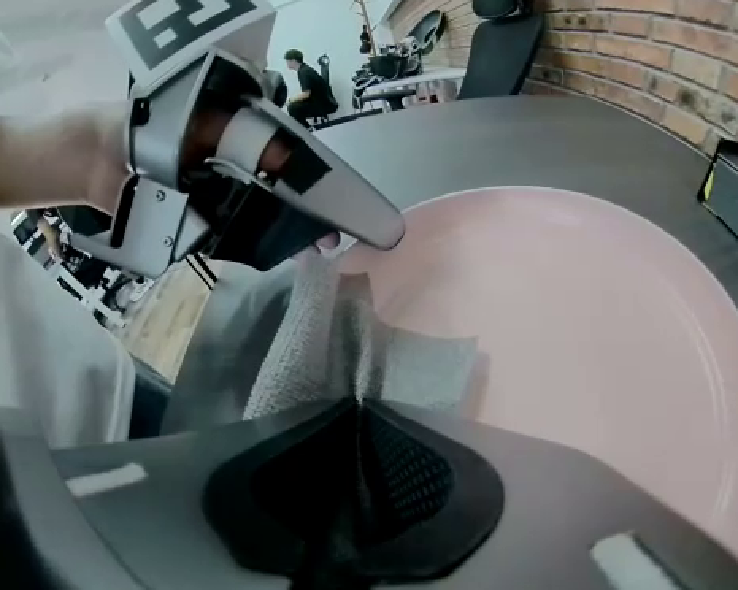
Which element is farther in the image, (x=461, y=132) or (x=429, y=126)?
(x=429, y=126)

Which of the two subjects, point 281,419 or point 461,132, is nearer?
point 281,419

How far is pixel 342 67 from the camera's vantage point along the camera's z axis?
2573 mm

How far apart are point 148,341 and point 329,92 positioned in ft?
12.120

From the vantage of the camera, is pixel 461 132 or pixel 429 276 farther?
pixel 461 132

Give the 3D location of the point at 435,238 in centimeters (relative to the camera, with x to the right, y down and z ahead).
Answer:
(4.5, -3.7, 15.4)

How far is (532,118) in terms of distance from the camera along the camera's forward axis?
0.317 m

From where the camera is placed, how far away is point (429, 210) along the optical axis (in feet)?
0.495

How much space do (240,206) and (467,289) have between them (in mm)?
150

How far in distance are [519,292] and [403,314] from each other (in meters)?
0.072

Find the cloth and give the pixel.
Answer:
(313,343)

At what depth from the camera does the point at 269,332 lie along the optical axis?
16.4 cm

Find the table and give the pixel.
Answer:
[618, 140]

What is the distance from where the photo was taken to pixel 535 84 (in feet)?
1.867

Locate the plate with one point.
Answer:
(600, 329)

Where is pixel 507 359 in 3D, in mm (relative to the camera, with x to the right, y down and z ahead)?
(73, 34, 115)

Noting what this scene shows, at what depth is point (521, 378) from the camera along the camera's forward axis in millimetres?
107

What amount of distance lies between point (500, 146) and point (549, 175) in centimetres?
9.2

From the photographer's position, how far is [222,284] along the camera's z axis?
0.214 m

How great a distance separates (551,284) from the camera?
0.414ft
